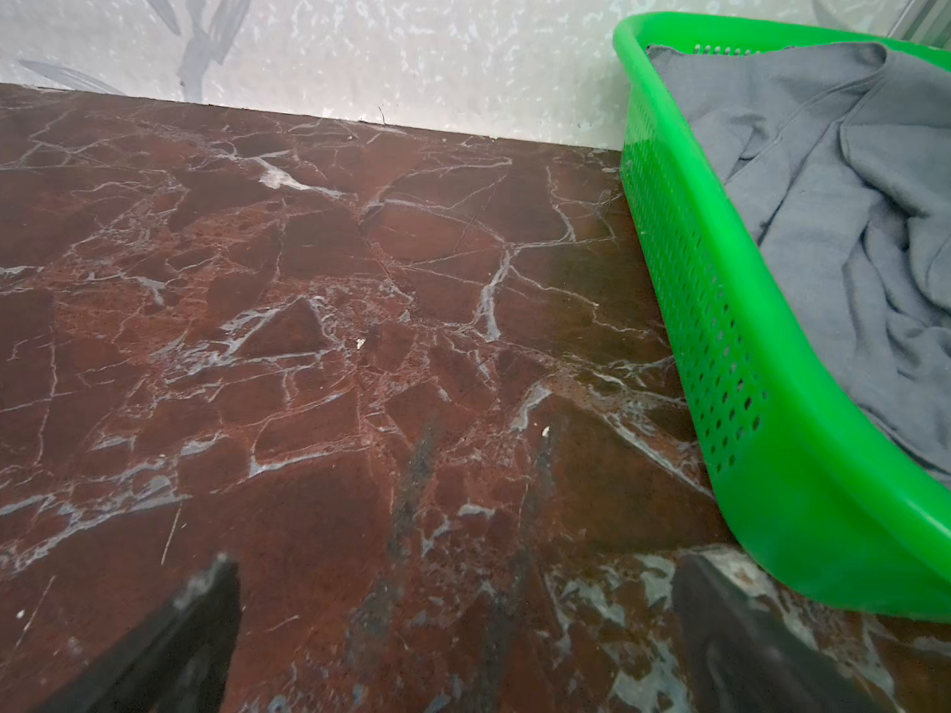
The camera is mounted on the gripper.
fingertip move to the grey cloth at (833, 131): right: 26 cm, then up: 7 cm, then forward: 25 cm
the green basket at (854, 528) fingertip range: 11 cm
